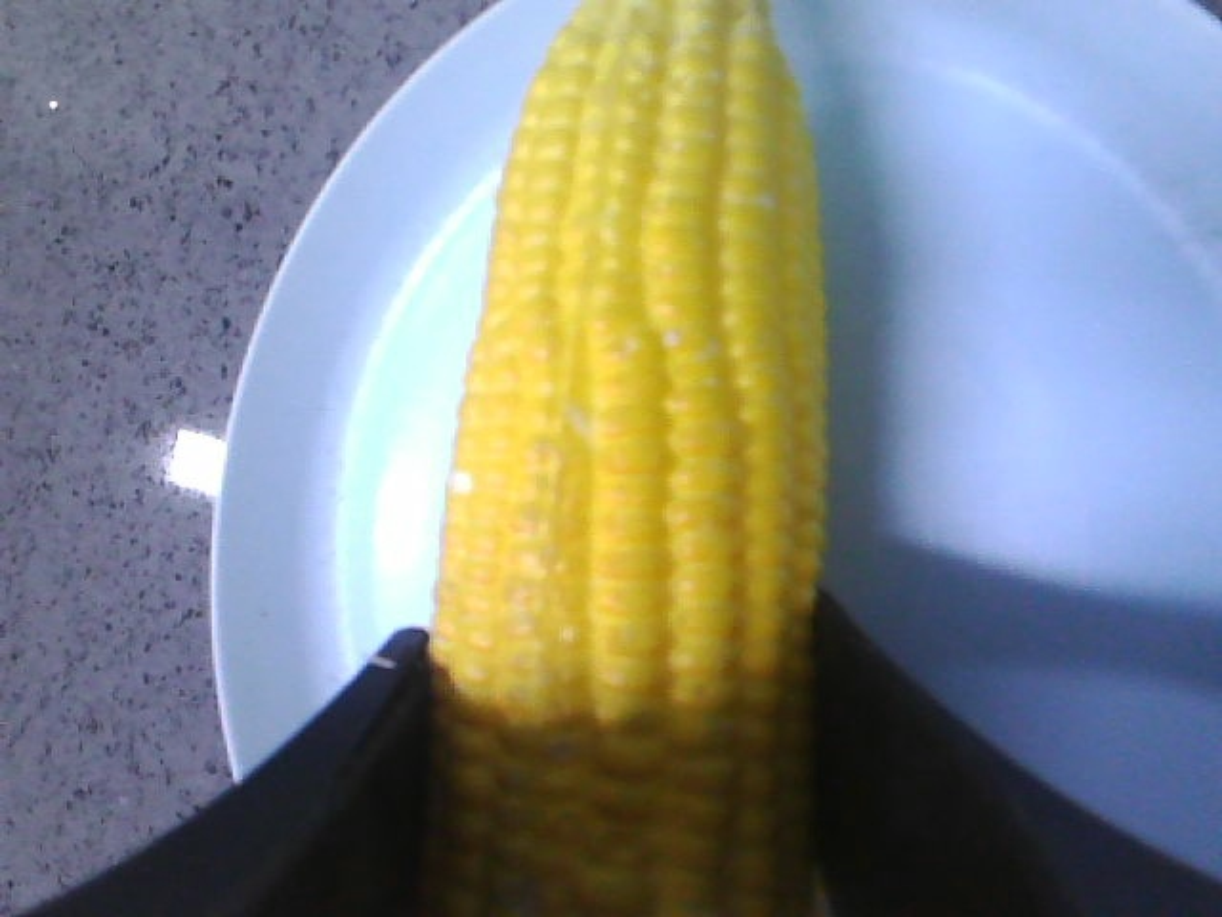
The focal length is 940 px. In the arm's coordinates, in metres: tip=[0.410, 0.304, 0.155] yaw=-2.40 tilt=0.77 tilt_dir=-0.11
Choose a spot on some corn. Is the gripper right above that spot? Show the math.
Corn: at (634, 501)
Spot straight below the gripper: (629, 694)
Offset right in the picture ≈ 0.013 m
Offset up in the picture ≈ 0.022 m
Picture right, in the arm's axes = (cos(yaw), sin(yaw)) = (cos(-2.40), sin(-2.40)) = (-0.737, -0.675)
Picture up, in the arm's axes = (-sin(yaw), cos(yaw)) = (0.675, -0.737)
Move = offset right * picture right + offset up * picture up = 0.013 * (-0.737, -0.675) + 0.022 * (0.675, -0.737) = (0.005, -0.025) m
Target = tip + move = (0.410, 0.304) + (0.005, -0.025) = (0.415, 0.279) m
Distance to move = sqrt(0.005^2 + (-0.025)^2) = 0.025 m
Lined up (within 0.02 m)? 0.025 >= 0.02, so no
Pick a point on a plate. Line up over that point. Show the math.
Plate: at (1020, 170)
Spot straight below the gripper: (629, 694)
Offset right in the picture ≈ 0.047 m
Offset up in the picture ≈ 0.069 m
Picture right, in the arm's axes = (cos(yaw), sin(yaw)) = (cos(-2.40), sin(-2.40)) = (-0.737, -0.675)
Picture up, in the arm's axes = (-sin(yaw), cos(yaw)) = (0.675, -0.737)
Move = offset right * picture right + offset up * picture up = 0.047 * (-0.737, -0.675) + 0.069 * (0.675, -0.737) = (0.012, -0.083) m
Target = tip + move = (0.410, 0.304) + (0.012, -0.083) = (0.422, 0.221) m
Distance to move = sqrt(0.012^2 + (-0.083)^2) = 0.084 m
Lined up before moving (within 0.02 m)? 0.084 >= 0.02, so no
